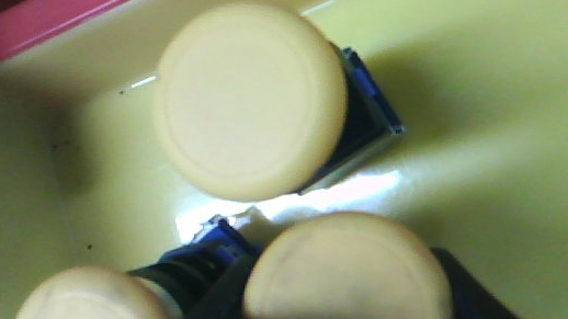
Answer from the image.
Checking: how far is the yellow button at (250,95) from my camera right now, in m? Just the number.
0.100
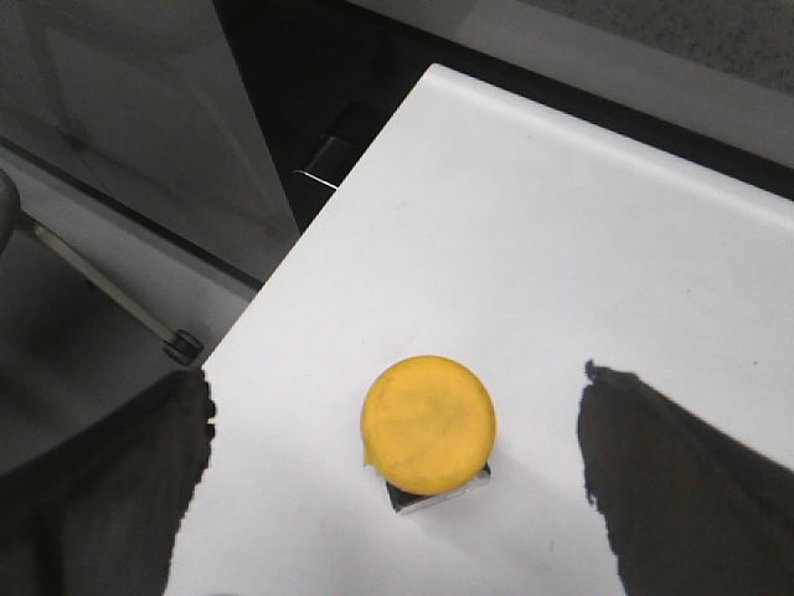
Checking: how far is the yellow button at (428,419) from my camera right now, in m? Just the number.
0.169
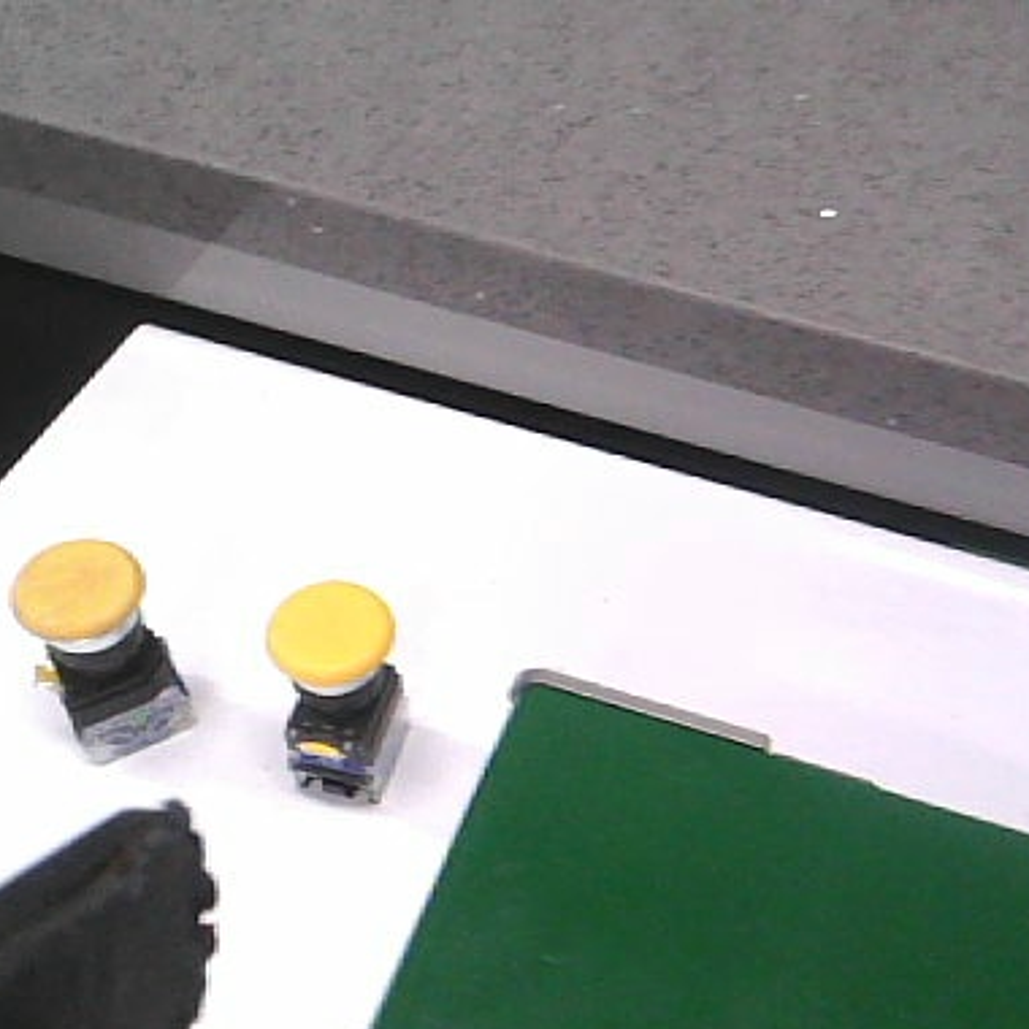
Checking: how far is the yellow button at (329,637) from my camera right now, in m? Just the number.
0.395
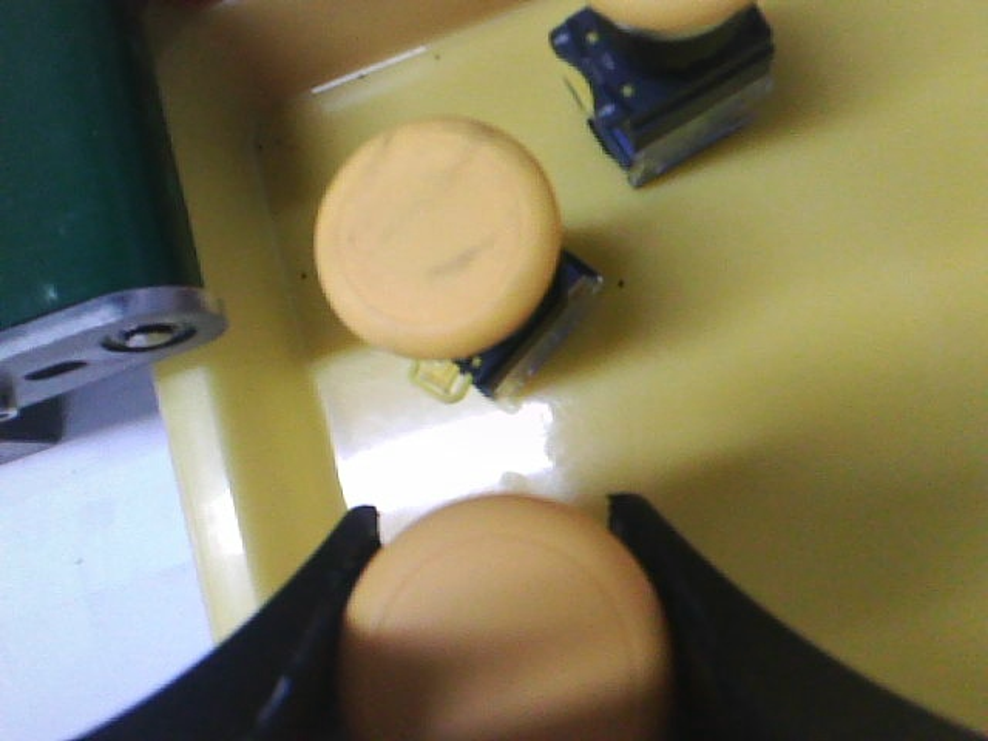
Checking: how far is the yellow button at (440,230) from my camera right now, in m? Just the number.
0.115
